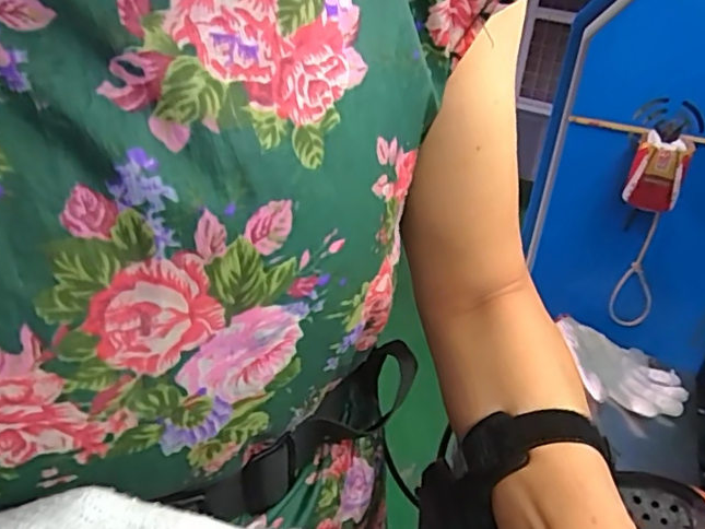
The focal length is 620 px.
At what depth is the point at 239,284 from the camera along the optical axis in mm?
199

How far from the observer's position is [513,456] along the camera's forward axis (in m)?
0.29

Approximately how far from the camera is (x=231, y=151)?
0.18 meters

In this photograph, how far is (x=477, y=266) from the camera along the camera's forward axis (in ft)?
1.12

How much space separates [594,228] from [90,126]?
843 millimetres

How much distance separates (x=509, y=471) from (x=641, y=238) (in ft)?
2.23

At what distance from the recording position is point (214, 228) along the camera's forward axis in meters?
0.18

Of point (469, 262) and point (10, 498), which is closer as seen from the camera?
point (10, 498)

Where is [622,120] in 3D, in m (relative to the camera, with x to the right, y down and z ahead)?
(0.366, -0.195, 0.824)

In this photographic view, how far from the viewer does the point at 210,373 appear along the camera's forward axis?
8.31 inches

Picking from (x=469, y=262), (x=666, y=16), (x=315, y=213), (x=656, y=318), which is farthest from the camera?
(x=656, y=318)

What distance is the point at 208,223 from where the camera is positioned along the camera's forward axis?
0.18m

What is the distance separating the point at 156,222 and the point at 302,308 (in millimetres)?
61

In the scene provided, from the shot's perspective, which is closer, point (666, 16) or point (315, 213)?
point (315, 213)

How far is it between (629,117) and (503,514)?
2.269 feet

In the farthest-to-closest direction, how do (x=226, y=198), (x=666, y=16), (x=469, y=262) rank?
(x=666, y=16) > (x=469, y=262) > (x=226, y=198)

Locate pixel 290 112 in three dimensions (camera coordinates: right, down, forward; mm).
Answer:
(-19, -46, 189)

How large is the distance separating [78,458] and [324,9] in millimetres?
161

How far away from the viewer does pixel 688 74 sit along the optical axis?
76.8 cm

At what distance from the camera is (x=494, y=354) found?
0.34 meters

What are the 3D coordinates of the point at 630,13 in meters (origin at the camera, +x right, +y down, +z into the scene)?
(0.361, -0.326, 0.789)

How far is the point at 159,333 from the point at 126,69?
78mm

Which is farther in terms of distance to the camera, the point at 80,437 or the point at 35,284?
the point at 80,437
